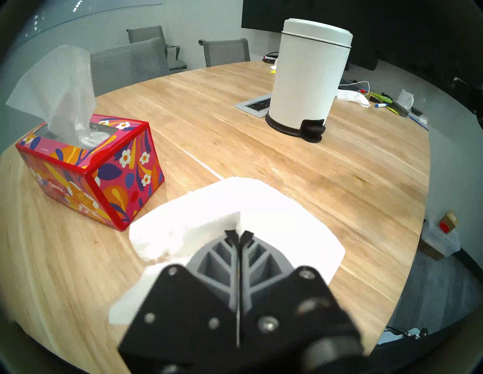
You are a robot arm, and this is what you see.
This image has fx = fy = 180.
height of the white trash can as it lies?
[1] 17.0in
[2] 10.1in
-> [2] 10.1in
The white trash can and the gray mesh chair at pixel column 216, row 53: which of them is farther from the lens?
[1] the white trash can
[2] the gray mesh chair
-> [2] the gray mesh chair
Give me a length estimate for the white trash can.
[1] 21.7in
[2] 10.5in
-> [2] 10.5in
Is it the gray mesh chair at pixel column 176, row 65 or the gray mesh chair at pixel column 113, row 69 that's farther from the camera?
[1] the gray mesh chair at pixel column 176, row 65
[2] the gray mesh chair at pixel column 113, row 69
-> [1] the gray mesh chair at pixel column 176, row 65
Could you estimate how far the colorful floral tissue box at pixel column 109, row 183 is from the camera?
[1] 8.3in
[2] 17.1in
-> [1] 8.3in
